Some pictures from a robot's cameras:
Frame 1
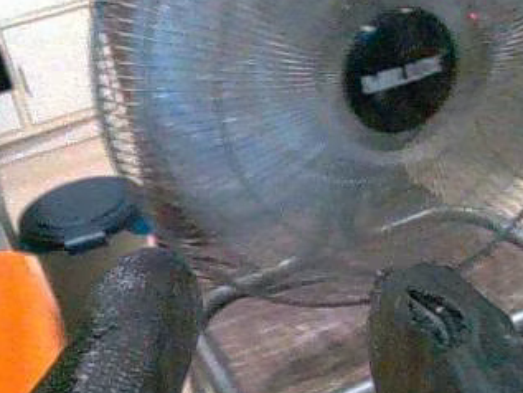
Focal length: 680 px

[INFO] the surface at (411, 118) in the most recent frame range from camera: 48.4 centimetres
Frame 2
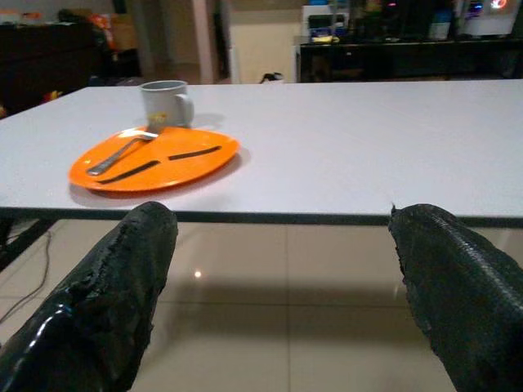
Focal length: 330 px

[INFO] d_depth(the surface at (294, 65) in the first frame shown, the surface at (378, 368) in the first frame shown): 37.8 centimetres
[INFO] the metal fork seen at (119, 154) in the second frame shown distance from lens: 45.2 centimetres
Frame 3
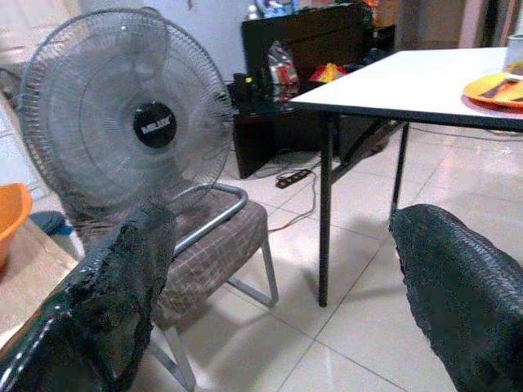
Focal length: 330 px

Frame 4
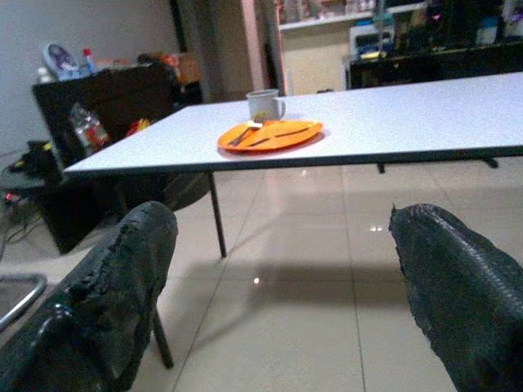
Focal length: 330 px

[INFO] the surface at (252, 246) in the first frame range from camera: 54.4 centimetres
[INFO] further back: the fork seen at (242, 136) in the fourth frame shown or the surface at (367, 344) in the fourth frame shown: the surface at (367, 344) in the fourth frame shown
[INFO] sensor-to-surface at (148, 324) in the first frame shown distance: 7.3 centimetres
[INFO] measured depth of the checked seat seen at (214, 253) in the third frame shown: 77.4 centimetres
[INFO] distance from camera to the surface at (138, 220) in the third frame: 8.3 centimetres
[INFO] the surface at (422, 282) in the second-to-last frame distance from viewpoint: 8.5 centimetres
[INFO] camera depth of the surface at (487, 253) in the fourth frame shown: 6.9 centimetres
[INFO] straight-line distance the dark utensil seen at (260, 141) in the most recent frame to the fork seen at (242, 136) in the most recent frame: 7.2 centimetres
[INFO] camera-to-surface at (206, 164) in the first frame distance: 50.2 centimetres
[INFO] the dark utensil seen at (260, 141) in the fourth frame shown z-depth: 63.1 centimetres
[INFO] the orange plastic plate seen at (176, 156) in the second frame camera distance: 44.8 centimetres
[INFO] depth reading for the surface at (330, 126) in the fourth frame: 69.1 centimetres
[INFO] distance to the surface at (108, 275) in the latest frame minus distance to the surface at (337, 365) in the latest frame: -82.2 centimetres
